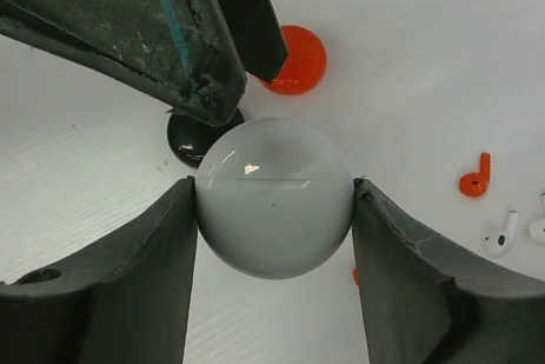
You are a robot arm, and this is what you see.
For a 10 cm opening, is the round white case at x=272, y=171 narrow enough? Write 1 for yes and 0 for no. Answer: 1
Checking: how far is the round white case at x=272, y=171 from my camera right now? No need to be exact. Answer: The round white case at x=272, y=171 sits about 13 cm away.
